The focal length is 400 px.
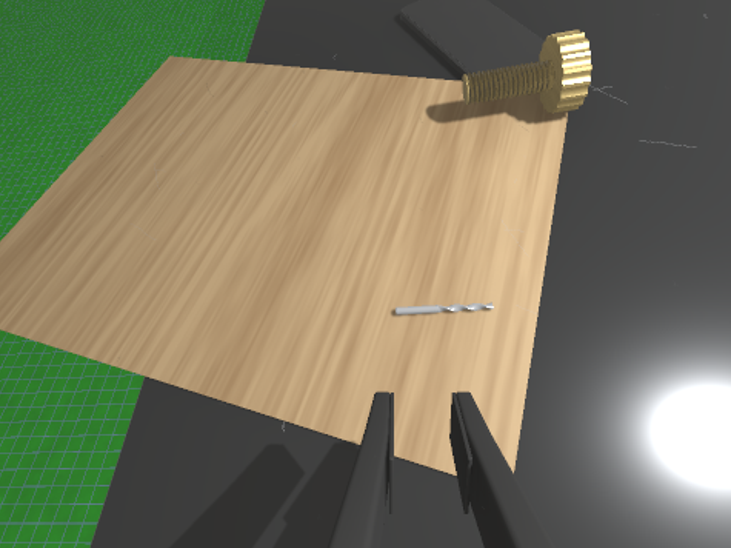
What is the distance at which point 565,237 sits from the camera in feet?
0.73

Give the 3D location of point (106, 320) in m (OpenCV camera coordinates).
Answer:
(-0.152, 0.028, 0.253)

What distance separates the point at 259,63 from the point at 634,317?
358mm

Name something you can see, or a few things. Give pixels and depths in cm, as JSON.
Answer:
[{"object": "bolt", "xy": [547, 77], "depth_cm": 24.9}]

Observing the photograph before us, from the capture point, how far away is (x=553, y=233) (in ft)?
0.74

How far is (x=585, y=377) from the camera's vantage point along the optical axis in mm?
182

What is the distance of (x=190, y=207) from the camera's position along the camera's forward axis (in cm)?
29.0

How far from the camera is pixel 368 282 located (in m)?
0.23

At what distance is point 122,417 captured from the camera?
1147 mm

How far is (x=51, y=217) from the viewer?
1.017 feet

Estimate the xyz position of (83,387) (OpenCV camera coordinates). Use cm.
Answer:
(-79.4, 32.6, 122.0)

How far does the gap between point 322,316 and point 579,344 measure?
13.7cm

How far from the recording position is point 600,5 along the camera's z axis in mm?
326

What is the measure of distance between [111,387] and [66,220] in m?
1.09
